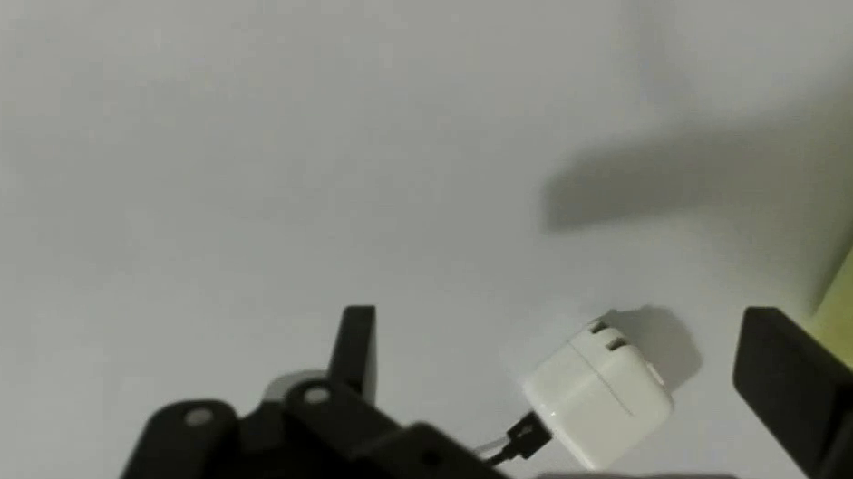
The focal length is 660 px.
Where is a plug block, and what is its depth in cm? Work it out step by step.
Pixel: (600, 393)
Edge pixels: (559, 349), (637, 444)
Apparent size = √((637 - 559)² + (444 - 349)²) = 123 px
Real size ≈ 5.0 cm
Depth = focal length × real size / apparent size = 660 × 5.0 / 123 = 26.8 cm
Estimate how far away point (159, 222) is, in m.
0.21
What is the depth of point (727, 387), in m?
0.33
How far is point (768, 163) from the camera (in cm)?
28.4
